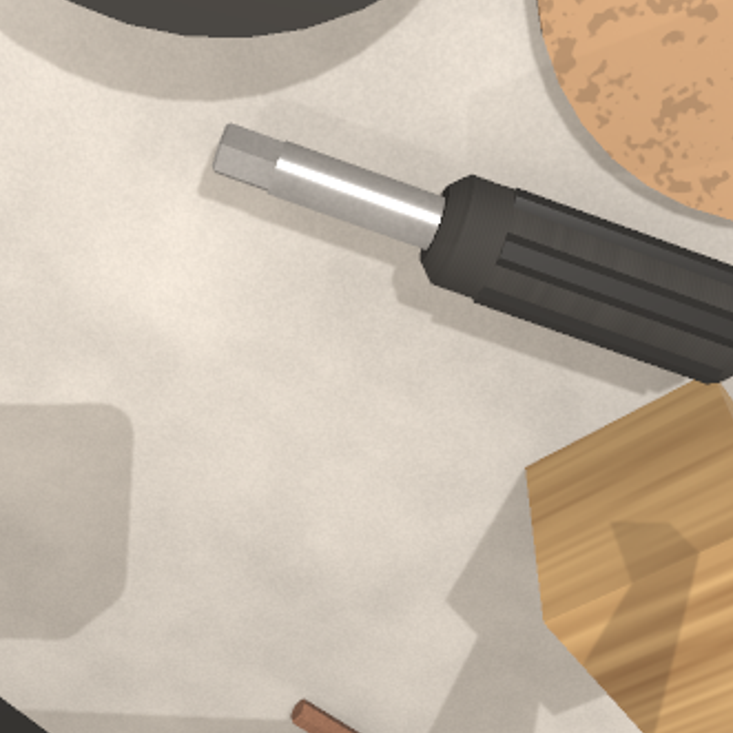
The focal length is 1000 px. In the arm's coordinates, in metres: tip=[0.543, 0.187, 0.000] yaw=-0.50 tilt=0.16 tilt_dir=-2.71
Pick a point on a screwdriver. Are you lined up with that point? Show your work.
Screwdriver: at (532, 257)
Spot straight below the gripper: (424, 241)
Gap right in the image ≈ 0.017 m
Gap up in the image ≈ 0.000 m
Image right, in the arm's axes = (cos(yaw), sin(yaw)) = (cos(-0.50), sin(-0.50)) = (0.878, -0.479)
Image up, in the arm's axes = (-sin(yaw), cos(yaw)) = (0.479, 0.878)
Move = gap right × image right + gap up × image up = 0.017 × (0.878, -0.479) + 0.000 × (0.479, 0.878) = (0.015, -0.008) m
New position = tip + move = (0.543, 0.187) + (0.015, -0.008) = (0.558, 0.179) m
Distance to move = √(0.015² + (-0.008)²) = 0.017 m
Lined up (within 0.02 m)? 0.017 < 0.02, so yes
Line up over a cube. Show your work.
Cube: at (694, 574)
Spot straight below the gripper: (424, 241)
Gap right in the image ≈ 0.046 m
Gap up in the image ≈ -0.043 m
Image right, in the arm's axes = (cos(yaw), sin(yaw)) = (cos(-0.50), sin(-0.50)) = (0.878, -0.479)
Image up, in the arm's axes = (-sin(yaw), cos(yaw)) = (0.479, 0.878)
Move = gap right × image right + gap up × image up = 0.046 × (0.878, -0.479) + (-0.043) × (0.479, 0.878) = (0.020, -0.060) m
New position = tip + move = (0.543, 0.187) + (0.020, -0.060) = (0.563, 0.127) m
Distance to move = √(0.020² + (-0.060)²) = 0.063 m
Lined up before the move (within 0.02 m)? 0.063 ≥ 0.02, so no
